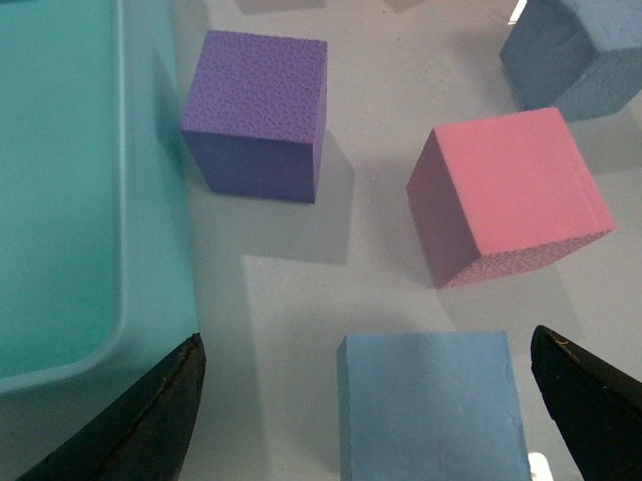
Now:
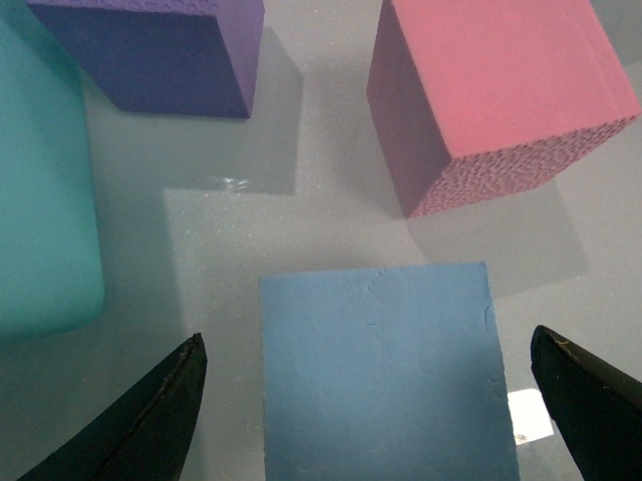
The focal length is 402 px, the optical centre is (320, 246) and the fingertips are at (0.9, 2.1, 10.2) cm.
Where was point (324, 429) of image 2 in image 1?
[393, 448]
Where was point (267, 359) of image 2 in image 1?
[352, 395]
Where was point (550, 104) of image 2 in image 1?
[550, 219]
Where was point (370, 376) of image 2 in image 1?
[425, 411]
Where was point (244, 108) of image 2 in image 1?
[311, 197]
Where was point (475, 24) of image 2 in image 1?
[497, 159]
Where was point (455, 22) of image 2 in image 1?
[482, 157]
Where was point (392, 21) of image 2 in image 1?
[436, 151]
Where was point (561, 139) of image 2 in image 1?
[558, 243]
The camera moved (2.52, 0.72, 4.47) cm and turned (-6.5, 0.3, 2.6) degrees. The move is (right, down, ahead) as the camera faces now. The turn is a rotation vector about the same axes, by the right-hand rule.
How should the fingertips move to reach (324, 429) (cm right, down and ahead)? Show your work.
Same point in image 1: (393, 448)
Lens distortion: small
Corrected for the turn = (393, 448) rotated by (6.5, -0.3, -2.6) degrees = (395, 390)
Parallax in x = 395 − 324 = 71 px
Pixels from centre = 395 − 320 = 75 px
Depth = (focal length × move right − pixels from centre × move ahead) ÷ parallax = (402 × 2.52 − 75 × 4.47) ÷ 71 = (1013.04 − 335.25) ÷ 71 = 677.79 ÷ 71 = 9.5 cm
Right of the camera = (x − centre x) × depth ÷ focal length = (324 − 320) × 9.5 ÷ 402 = 0.1 cm
Down from the camera = (y − centre y) × depth ÷ focal length = (429 − 246) × 9.5 ÷ 402 = 4.3 cm
From the fingertips = (right, down, depth) − fingertips = (0.1, 4.3, 9.5) − (0.9, 2.1, 10.2) = (-0.8, 2.2, -0.7) cm
Between the fingers? maybe
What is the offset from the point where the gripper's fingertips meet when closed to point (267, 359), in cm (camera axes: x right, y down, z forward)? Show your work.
Same point in image 1: (352, 395)
Lens distortion: small
Corrected for the turn = (352, 395) rotated by (6.5, -0.3, -2.6) degrees = (354, 344)
Parallax in x = 354 − 267 = 87 px
Pixels from centre = 354 − 320 = 34 px
Depth = (focal length × move right − pixels from centre × move ahead) ÷ parallax = (402 × 2.52 − 34 × 4.47) ÷ 87 = (1013.04 − 151.98) ÷ 87 = 861.06 ÷ 87 = 9.9 cm
Right of the camera = (x − centre x) × depth ÷ focal length = (267 − 320) × 9.9 ÷ 402 = -1.3 cm
Down from the camera = (y − centre y) × depth ÷ focal length = (359 − 246) × 9.9 ÷ 402 = 2.8 cm
From the fingertips = (right, down, depth) − fingertips = (-1.3, 2.8, 9.9) − (0.9, 2.1, 10.2) = (-2.2, 0.7, -0.3) cm
Between the fingers? maybe
